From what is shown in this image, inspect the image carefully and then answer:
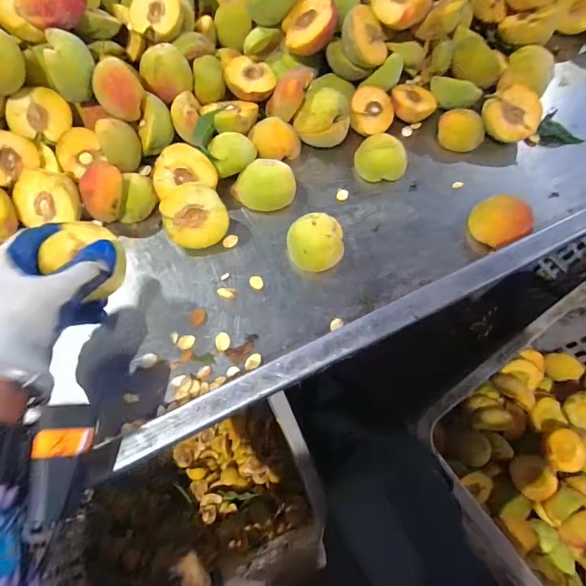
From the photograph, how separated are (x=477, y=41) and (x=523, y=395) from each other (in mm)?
513

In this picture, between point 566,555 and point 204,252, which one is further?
point 566,555

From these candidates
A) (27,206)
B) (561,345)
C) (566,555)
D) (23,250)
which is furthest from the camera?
(561,345)

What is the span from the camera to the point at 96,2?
43.7cm

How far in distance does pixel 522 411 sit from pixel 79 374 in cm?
63.1

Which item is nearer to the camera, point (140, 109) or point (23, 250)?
point (23, 250)

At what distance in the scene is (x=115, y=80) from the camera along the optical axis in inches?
15.28

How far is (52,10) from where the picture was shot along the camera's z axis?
380mm

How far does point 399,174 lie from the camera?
1.440 ft

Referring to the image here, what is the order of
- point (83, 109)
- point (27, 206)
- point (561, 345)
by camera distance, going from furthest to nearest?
point (561, 345), point (83, 109), point (27, 206)

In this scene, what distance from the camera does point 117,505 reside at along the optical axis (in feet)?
1.90

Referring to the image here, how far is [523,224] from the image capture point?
39.3cm

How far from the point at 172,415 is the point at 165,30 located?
41.1 centimetres

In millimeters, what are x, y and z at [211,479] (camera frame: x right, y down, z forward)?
(-133, 302, 630)

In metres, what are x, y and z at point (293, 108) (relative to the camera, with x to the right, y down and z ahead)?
(0.000, -0.200, 0.422)

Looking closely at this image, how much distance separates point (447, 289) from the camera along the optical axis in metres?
0.34

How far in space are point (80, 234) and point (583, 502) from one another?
2.452 feet

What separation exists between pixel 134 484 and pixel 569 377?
0.75 metres

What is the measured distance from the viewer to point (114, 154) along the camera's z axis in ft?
1.37

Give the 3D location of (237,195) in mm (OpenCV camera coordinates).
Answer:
(-60, -106, 420)

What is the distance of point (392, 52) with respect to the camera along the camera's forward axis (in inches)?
17.41

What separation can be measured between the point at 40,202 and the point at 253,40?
12.42 inches

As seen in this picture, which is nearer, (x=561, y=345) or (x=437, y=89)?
(x=437, y=89)
